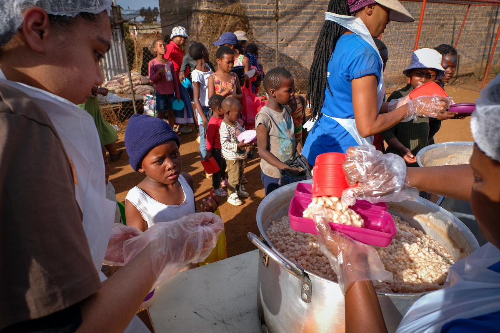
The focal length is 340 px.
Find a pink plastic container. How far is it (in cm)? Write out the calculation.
Position in the image: (365, 235)
Edges: (288, 213), (396, 231)
Span in pixels = √((396 - 288)² + (231 - 213)²) = 109 px
Real span ≈ 22.6 cm
Distance from the camera = focal length × real span / span in pixels = 340 × 22.6 / 109 = 70.5 cm
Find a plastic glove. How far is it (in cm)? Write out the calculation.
Position in the image: (176, 243)
Edges: (125, 263), (223, 225)
Span in pixels = √((223 - 125)² + (263 - 225)²) = 105 px
Real span ≈ 20.7 cm
Distance from the camera = focal length × real span / span in pixels = 340 × 20.7 / 105 = 67.0 cm
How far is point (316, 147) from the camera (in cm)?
107.9
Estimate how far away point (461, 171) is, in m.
0.693
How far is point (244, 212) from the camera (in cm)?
191.3
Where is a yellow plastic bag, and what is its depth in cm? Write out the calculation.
Position in the image: (218, 247)
Edges: (214, 262), (218, 207)
Span in pixels = √((218 - 214)² + (262 - 207)²) = 55 px
Real span ≈ 16.5 cm
Distance from the camera = focal length × real span / span in pixels = 340 × 16.5 / 55 = 102.0 cm
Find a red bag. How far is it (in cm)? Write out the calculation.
Position in the image: (248, 108)
Edges: (244, 85), (250, 129)
Span in pixels = √((250 - 244)² + (129 - 85)²) = 44 px
Real span ≈ 31.9 cm
Distance from the camera = focal length × real span / span in pixels = 340 × 31.9 / 44 = 246.5 cm
